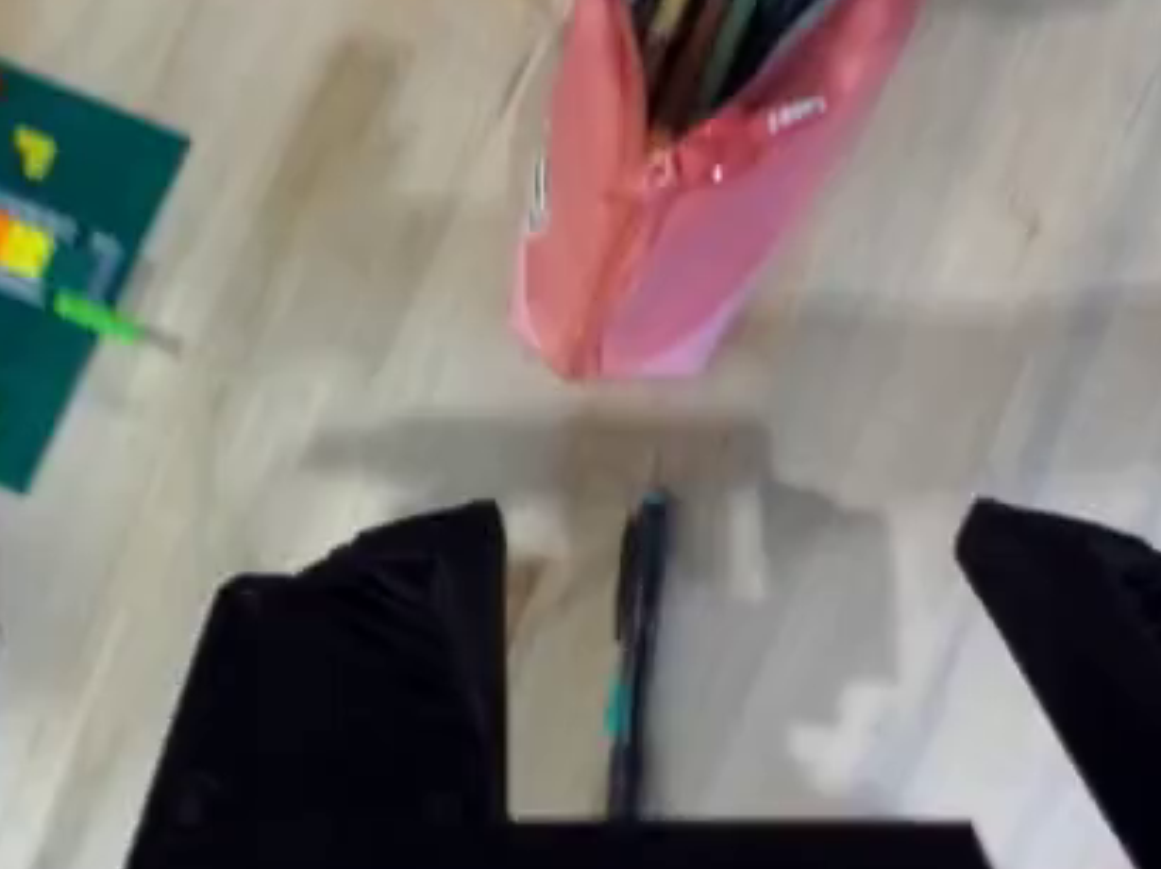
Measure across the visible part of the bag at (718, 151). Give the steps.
Actual span ≈ 9.4 cm
Opposite edges: (549, 119), (827, 173)
Apparent span = √((827 − 549)² + (173 − 119)²) = 283 px
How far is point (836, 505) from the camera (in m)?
0.397
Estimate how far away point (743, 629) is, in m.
0.395
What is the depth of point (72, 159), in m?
0.420
